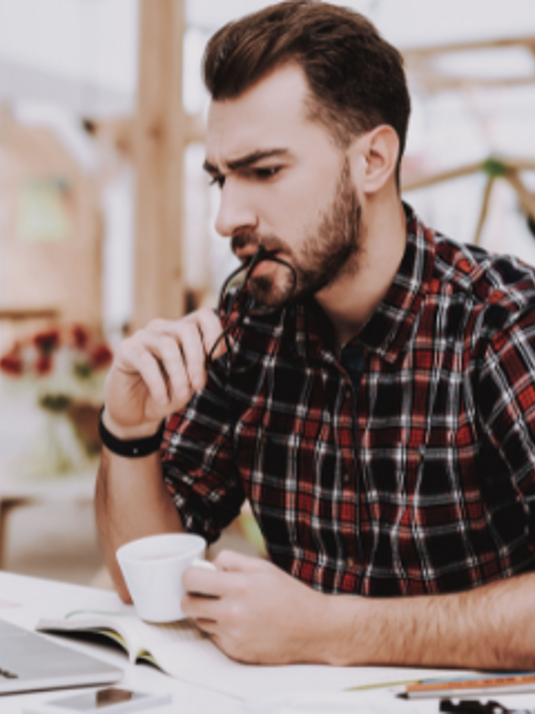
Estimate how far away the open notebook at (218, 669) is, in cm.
102.1
